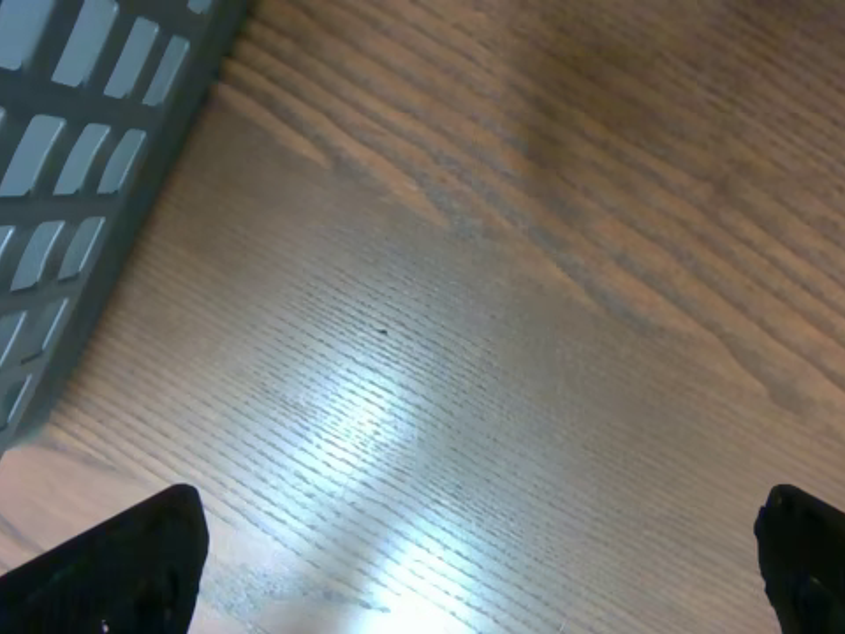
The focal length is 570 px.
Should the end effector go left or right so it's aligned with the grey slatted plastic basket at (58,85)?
Left.
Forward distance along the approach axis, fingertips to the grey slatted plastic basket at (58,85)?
Roughly 9.6 cm.
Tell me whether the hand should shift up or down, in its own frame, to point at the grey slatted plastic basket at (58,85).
Up.
